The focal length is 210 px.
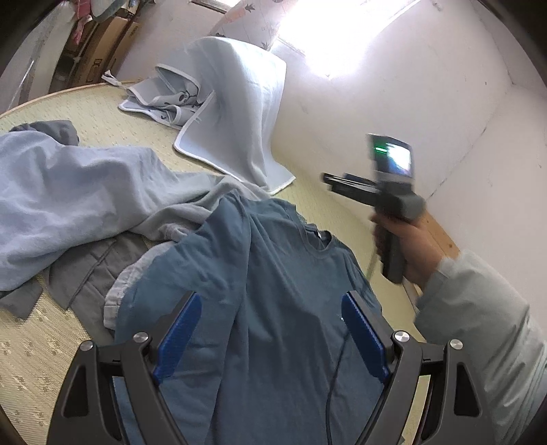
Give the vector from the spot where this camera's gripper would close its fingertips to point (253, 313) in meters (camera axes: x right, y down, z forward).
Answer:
(-0.020, 0.064, 0.128)

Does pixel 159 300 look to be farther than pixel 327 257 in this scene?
No

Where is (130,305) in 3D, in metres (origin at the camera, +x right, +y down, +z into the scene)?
(-0.139, 0.068, 0.170)

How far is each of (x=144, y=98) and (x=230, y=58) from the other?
0.34 meters

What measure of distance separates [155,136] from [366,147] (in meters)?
1.14

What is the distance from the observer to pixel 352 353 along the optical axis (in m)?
0.37

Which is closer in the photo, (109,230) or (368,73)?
(109,230)

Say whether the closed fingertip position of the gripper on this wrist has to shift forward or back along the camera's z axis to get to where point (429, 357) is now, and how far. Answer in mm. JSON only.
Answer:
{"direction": "back", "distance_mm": 72}

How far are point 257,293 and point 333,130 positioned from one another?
1105 millimetres

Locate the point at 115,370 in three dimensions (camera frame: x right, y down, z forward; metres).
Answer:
(-0.063, 0.055, 0.056)

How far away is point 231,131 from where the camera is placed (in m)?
0.65

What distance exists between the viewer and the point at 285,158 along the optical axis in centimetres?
115.8

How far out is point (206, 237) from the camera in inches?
11.04

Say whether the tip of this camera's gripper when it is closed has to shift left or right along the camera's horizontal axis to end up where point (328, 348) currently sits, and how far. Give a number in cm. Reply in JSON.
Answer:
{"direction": "right", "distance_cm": 10.1}

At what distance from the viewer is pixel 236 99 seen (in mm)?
611

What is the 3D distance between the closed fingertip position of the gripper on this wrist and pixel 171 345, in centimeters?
7.1

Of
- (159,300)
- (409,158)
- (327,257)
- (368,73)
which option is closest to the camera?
(159,300)

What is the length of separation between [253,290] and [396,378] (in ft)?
0.78

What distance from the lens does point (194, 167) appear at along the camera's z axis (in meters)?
0.49

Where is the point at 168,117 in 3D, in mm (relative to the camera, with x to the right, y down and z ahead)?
(-337, -396, 565)

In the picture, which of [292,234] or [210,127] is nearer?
[292,234]

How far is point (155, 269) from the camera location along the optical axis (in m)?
0.21

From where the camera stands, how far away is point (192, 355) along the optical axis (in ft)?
0.59

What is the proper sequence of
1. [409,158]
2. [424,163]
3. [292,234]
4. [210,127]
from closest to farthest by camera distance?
[409,158] → [292,234] → [210,127] → [424,163]

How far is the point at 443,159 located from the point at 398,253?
1.50 meters

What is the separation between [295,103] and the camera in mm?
969

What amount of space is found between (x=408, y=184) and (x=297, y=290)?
0.775 ft
